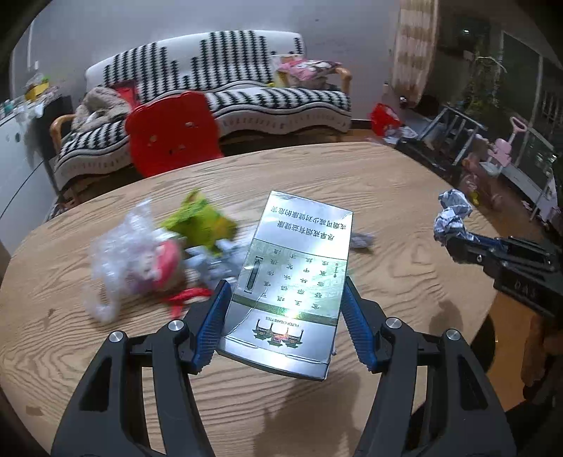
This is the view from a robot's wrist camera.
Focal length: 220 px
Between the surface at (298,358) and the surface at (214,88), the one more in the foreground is the surface at (298,358).
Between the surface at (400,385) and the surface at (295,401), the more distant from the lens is the surface at (295,401).
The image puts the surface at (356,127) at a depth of 206.0 centimeters.
